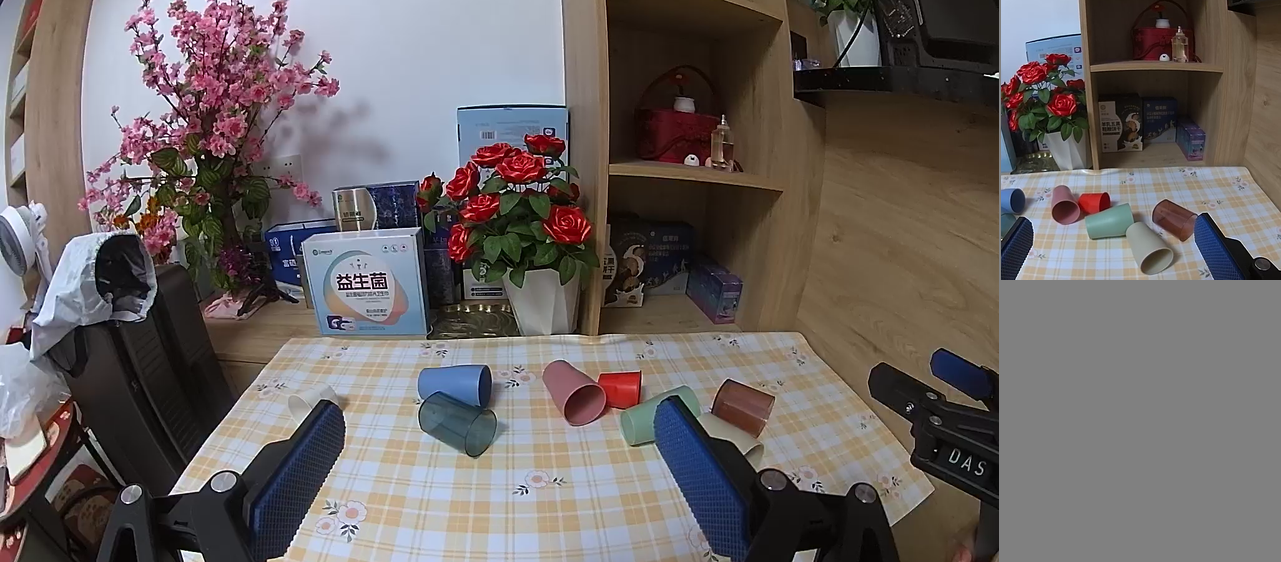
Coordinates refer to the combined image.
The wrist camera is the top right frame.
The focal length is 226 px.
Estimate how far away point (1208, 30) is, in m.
0.640
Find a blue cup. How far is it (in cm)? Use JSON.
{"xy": [1006, 200], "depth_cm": 55.6}
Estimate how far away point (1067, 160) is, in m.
0.767
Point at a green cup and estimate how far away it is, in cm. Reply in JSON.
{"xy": [1109, 225], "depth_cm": 48.2}
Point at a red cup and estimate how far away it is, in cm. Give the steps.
Location: (1094, 202)
Edge pixels: (1078, 204), (1110, 202)
Size in the image = √((1110 − 1078)² + (204 − 202)²) = 32 px
True size ≈ 8.4 cm
Distance from the camera = focal length × true size ÷ size in the image = 226 × 8.4 ÷ 32 = 59.3 cm
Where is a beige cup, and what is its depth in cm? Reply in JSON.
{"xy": [1150, 248], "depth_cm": 39.0}
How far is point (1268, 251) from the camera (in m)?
0.406
